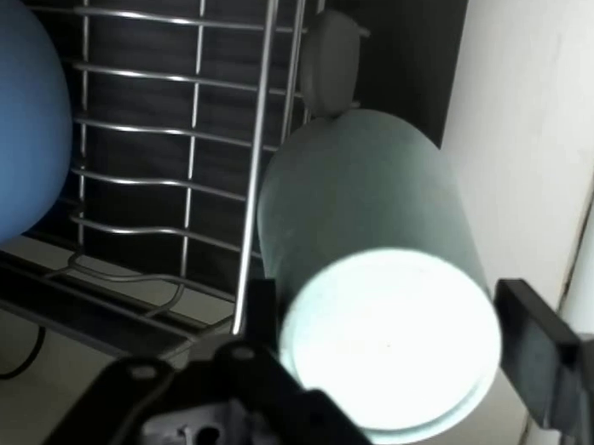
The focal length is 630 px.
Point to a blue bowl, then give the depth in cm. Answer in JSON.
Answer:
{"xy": [22, 102], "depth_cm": 35.0}

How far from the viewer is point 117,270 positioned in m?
0.431

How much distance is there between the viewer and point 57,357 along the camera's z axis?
527mm

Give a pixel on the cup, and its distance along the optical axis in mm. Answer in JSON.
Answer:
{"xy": [360, 187], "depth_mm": 179}

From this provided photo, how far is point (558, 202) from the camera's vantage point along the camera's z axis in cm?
32.4

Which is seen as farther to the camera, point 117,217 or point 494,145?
point 117,217

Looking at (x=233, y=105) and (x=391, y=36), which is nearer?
(x=391, y=36)

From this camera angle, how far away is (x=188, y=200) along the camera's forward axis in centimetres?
38.7

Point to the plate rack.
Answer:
(259,120)

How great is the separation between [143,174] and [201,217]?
52mm

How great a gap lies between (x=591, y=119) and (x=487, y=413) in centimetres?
17.2

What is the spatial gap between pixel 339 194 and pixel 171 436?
0.089m

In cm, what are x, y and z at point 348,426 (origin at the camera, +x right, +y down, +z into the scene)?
(0.8, 3.1, 9.3)

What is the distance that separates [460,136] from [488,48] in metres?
0.046

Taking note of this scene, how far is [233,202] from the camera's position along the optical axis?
37.5cm

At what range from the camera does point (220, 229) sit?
0.383 m

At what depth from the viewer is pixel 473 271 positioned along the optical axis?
15.9cm

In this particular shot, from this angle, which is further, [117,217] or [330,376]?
[117,217]

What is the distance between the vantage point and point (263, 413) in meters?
0.096

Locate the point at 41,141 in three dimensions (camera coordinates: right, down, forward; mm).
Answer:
(-151, -48, 365)
